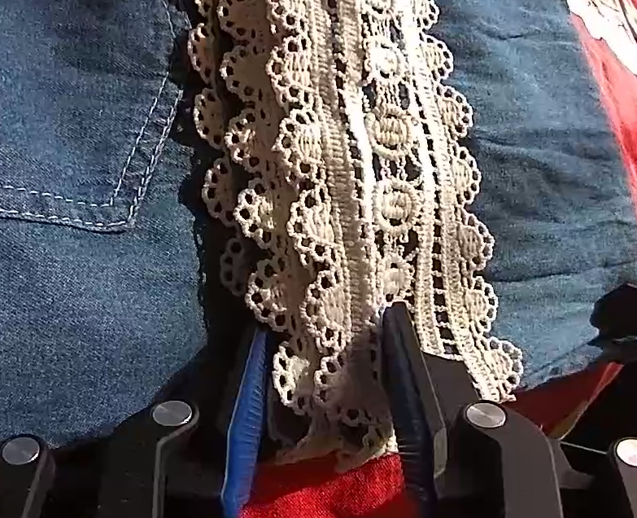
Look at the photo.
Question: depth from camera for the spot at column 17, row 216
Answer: 8.3 centimeters

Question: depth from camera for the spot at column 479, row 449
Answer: 7.7 centimeters

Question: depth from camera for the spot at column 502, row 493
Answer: 6.4 centimeters

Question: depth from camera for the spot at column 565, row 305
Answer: 15.7 centimeters

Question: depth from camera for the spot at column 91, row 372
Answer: 8.5 centimeters

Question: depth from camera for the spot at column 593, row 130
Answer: 18.3 centimeters

